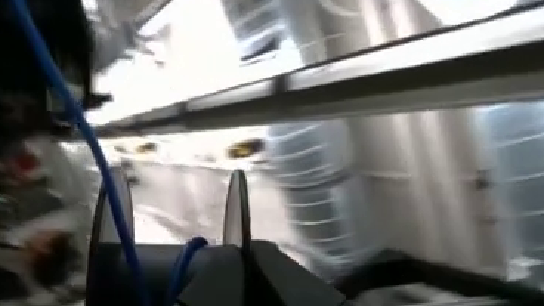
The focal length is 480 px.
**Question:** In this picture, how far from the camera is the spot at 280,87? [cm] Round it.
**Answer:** approx. 204 cm

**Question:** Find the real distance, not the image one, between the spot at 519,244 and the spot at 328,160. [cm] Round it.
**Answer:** approx. 128 cm

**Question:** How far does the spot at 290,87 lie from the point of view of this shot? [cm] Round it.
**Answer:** approx. 198 cm

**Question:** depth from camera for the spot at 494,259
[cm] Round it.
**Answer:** approx. 248 cm

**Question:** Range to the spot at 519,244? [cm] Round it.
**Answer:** approx. 169 cm

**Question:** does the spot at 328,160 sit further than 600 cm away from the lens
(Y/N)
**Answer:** N

